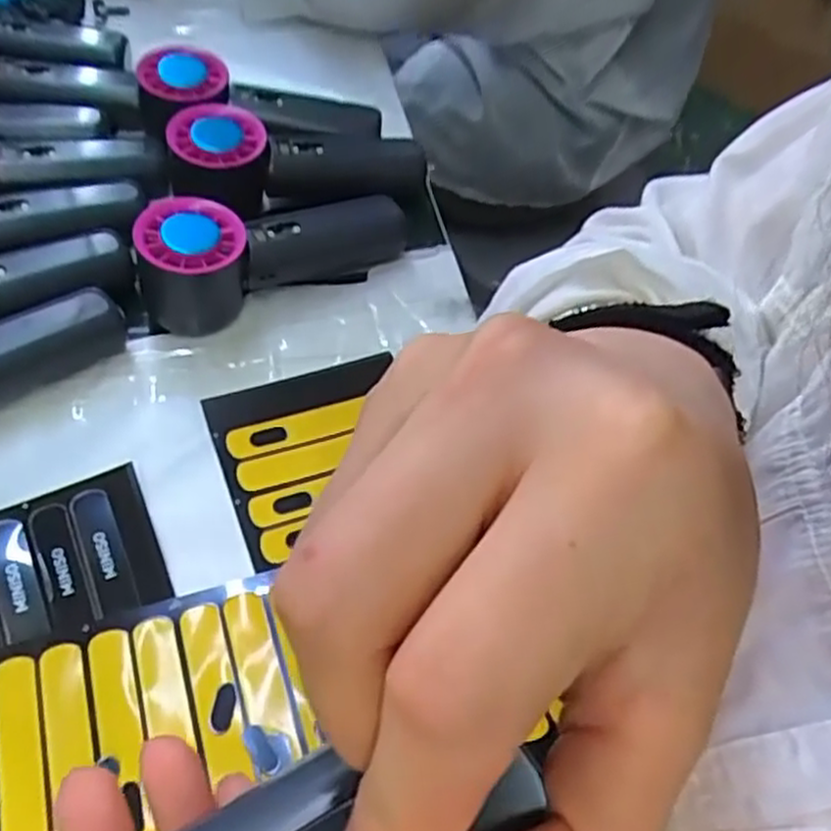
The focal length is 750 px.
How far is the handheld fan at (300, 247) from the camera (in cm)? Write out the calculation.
Endpoints: (133, 248), (405, 245)
Physical size ≈ 15.3 cm
Apparent size = √((405 − 133)² + (248 − 245)²) = 272 px
Distance = focal length × physical size ÷ apparent size = 750 × 15.3 ÷ 272 = 42.2 cm
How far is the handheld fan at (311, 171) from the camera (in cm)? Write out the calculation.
Endpoints: (166, 136), (423, 187)
Physical size ≈ 16.6 cm
Apparent size = √((423 − 166)² + (187 − 136)²) = 262 px
Distance = focal length × physical size ÷ apparent size = 750 × 16.6 ÷ 262 = 47.5 cm
